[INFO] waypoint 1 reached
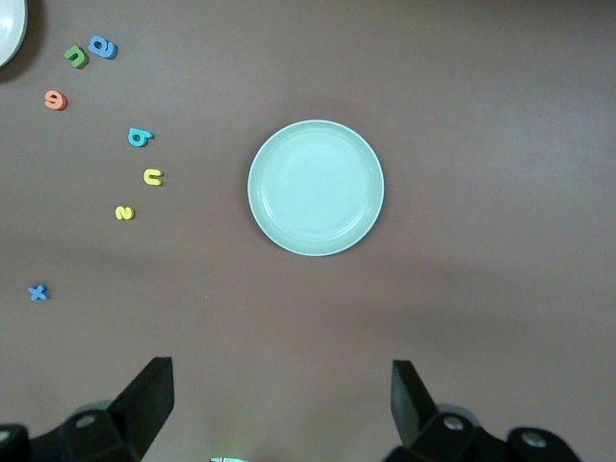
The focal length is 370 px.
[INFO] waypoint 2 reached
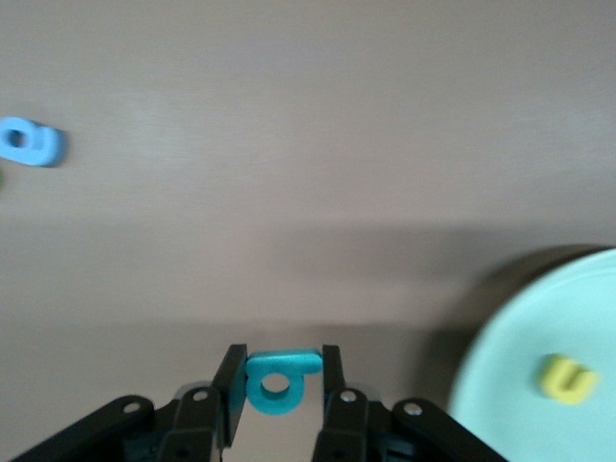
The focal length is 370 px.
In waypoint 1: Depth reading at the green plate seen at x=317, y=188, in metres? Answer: 0.565
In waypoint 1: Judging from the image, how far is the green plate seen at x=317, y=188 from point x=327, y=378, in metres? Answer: 0.325
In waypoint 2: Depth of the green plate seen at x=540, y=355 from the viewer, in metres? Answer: 0.212
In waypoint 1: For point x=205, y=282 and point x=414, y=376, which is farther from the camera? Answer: point x=205, y=282
